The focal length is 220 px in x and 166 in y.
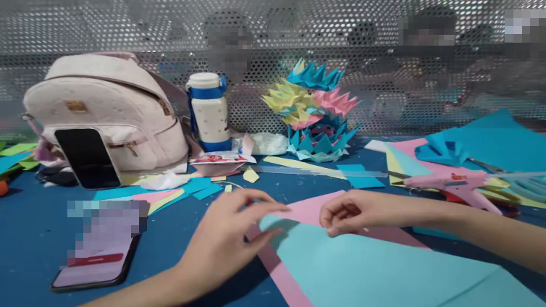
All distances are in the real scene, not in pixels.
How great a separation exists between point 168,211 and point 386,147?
529mm

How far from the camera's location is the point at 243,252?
21.3 centimetres

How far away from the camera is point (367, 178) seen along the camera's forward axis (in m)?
0.458

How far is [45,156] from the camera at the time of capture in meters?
0.381

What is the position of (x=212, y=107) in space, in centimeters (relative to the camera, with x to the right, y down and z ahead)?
(-12.6, -12.4, 46.6)

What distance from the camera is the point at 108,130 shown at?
0.375 meters

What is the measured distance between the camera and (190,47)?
3044 mm

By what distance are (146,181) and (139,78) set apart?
24.3cm

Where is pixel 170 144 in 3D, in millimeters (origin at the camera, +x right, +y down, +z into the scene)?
(-217, -24, 458)

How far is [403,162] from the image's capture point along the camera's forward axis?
1.710 ft

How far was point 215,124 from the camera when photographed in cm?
48.8

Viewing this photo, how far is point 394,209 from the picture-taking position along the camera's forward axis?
26.2 centimetres

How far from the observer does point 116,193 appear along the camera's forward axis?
377 mm

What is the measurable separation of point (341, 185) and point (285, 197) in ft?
0.386

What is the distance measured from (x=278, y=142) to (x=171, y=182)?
0.877ft

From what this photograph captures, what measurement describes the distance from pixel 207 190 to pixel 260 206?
0.658ft

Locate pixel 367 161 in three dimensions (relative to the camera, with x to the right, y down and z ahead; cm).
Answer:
(21.0, 2.6, 52.5)

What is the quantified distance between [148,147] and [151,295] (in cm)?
32.7
